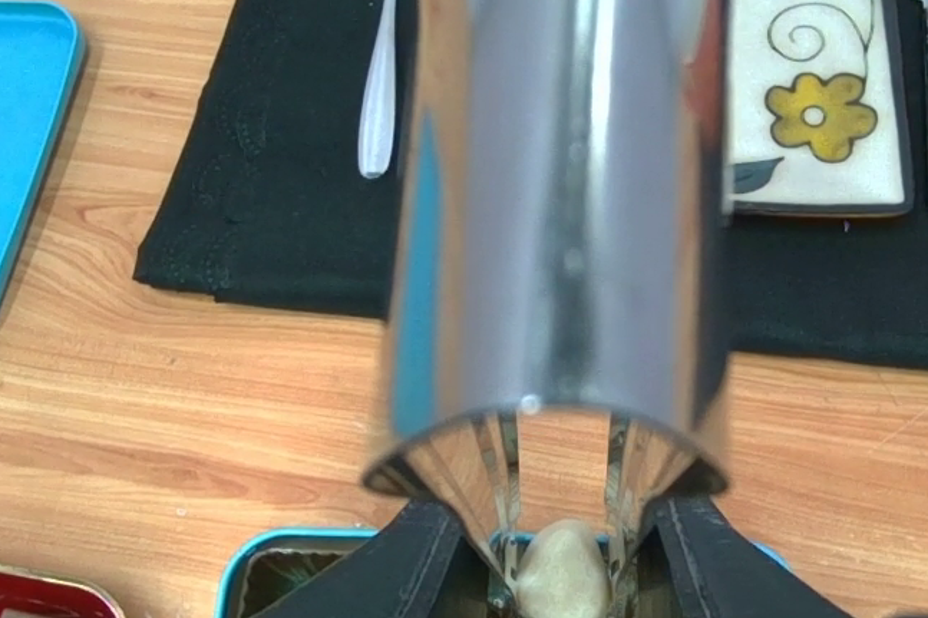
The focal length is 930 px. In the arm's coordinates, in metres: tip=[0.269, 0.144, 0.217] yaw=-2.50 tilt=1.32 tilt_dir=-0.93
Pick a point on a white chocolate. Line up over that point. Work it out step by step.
White chocolate: pixel (560, 587)
Where the gripper would land: (553, 477)
Error right in the image ≈ 0.000 m
Error up in the image ≈ -0.021 m
Image right, in the arm's axes = (cos(yaw), sin(yaw)) = (cos(-2.50), sin(-2.50)) = (-0.801, -0.598)
Image up, in the arm's axes = (-sin(yaw), cos(yaw)) = (0.598, -0.801)
Move = error right × image right + error up × image up = 0.000 × (-0.801, -0.598) + (-0.021) × (0.598, -0.801) = (-0.013, 0.017) m
Goal = tip + move = (0.269, 0.144) + (-0.013, 0.017) = (0.256, 0.161) m
Length of the move = √((-0.013)² + 0.017²) = 0.021 m
Lined up before the move (within 0.02 m)? 0.021 ≥ 0.02, so no
